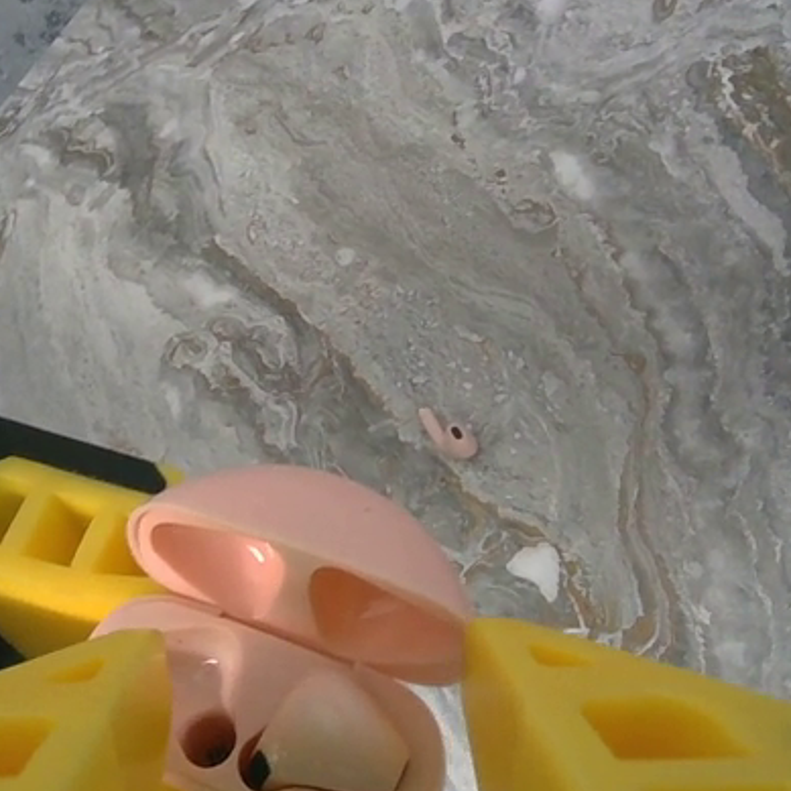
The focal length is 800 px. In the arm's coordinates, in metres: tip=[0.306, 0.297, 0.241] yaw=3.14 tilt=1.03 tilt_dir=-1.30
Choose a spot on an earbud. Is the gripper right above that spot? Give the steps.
Earbud: pixel (328, 743)
Spot straight below the gripper: (344, 669)
Offset right in the picture ≈ -0.002 m
Offset up in the picture ≈ -0.008 m
Picture right, in the arm's axes = (cos(yaw), sin(yaw)) = (cos(3.14), sin(3.14)) = (-1.000, 0.002)
Picture up, in the arm's axes = (-sin(yaw), cos(yaw)) = (-0.002, -1.000)
Move = offset right * picture right + offset up * picture up = -0.002 * (-1.000, 0.002) + (-0.008) * (-0.002, -1.000) = (0.002, 0.008) m
New position = tip + move = (0.306, 0.297) + (0.002, 0.008) = (0.308, 0.305) m
Length of the move = sqrt(0.002^2 + 0.008^2) = 0.008 m
Lined up (within 0.02 m)? 0.008 < 0.02, so yes
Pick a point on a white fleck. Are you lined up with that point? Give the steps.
White fleck: pixel (535, 562)
Spot straight below the gripper: (344, 669)
Offset right in the picture ≈ -0.006 m, ignoring height (the point only appears right of the landing spot because of the viewpoint)
Offset up in the picture ≈ 0.066 m
Picture right, in the arm's axes = (cos(yaw), sin(yaw)) = (cos(3.14), sin(3.14)) = (-1.000, 0.002)
Picture up, in the arm's axes = (-sin(yaw), cos(yaw)) = (-0.002, -1.000)
Move = offset right * picture right + offset up * picture up = -0.006 * (-1.000, 0.002) + 0.066 * (-0.002, -1.000) = (0.006, -0.066) m
New position = tip + move = (0.306, 0.297) + (0.006, -0.066) = (0.312, 0.231) m
Length of the move = sqrt(0.006^2 + (-0.066)^2) = 0.066 m
Lined up (within 0.02 m)? 0.066 >= 0.02, so no
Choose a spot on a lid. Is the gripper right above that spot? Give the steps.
Lid: pixel (299, 552)
Spot straight below the gripper: (344, 669)
Offset right in the picture ≈ 0.000 m
Offset up in the picture ≈ 0.012 m
Picture right, in the arm's axes = (cos(yaw), sin(yaw)) = (cos(3.14), sin(3.14)) = (-1.000, 0.002)
Picture up, in the arm's axes = (-sin(yaw), cos(yaw)) = (-0.002, -1.000)
Move = offset right * picture right + offset up * picture up = 0.000 * (-1.000, 0.002) + 0.012 * (-0.002, -1.000) = (0.000, -0.012) m
New position = tip + move = (0.306, 0.297) + (0.000, -0.012) = (0.306, 0.285) m
Length of the move = sqrt(0.000^2 + (-0.012)^2) = 0.012 m
Lined up (within 0.02 m)? 0.012 < 0.02, so yes
